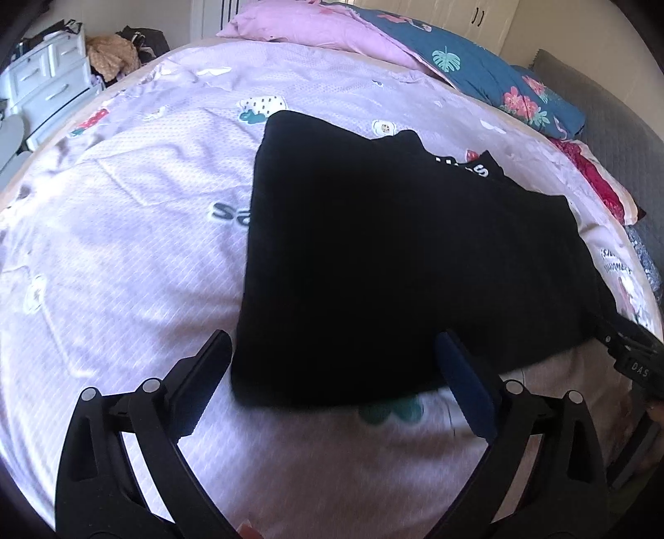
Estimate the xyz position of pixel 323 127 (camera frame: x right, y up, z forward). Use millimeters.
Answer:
(-7, 114, 191)

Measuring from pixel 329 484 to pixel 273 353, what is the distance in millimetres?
70

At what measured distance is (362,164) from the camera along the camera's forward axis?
0.616 ft

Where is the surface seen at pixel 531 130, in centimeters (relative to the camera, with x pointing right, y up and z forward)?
(85.3, 57.1, 72.7)

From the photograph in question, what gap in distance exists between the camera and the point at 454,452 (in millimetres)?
99

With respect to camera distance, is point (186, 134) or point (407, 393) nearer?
point (407, 393)

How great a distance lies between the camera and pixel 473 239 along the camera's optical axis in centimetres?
18.0

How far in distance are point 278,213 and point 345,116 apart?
0.209m

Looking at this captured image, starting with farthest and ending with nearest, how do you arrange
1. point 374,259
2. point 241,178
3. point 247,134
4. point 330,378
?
1. point 247,134
2. point 241,178
3. point 374,259
4. point 330,378

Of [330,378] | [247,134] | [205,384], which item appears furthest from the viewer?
[247,134]

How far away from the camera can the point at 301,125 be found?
0.609 ft

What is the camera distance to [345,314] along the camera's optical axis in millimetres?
128

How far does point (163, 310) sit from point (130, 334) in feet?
0.083

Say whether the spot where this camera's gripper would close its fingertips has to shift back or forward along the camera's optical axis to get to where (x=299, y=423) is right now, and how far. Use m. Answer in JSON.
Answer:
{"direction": "back", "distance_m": 0.029}

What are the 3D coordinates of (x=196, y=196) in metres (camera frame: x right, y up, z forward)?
(-0.101, 0.050, 0.166)

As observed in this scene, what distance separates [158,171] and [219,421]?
0.196 metres

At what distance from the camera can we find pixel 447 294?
0.482 feet

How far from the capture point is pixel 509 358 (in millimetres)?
133

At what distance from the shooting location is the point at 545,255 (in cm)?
19.8

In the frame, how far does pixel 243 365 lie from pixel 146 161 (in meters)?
0.202

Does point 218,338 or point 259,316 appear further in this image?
point 259,316

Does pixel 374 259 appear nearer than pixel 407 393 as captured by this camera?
No

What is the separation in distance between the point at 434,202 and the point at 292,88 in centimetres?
28.0

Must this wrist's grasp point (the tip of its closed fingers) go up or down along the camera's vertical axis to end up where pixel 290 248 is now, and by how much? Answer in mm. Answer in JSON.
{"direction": "up", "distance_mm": 44}

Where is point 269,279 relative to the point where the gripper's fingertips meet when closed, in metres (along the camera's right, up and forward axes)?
(-0.032, 0.027, 0.000)

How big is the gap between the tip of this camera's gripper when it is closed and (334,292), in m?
0.020

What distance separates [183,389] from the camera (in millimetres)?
67
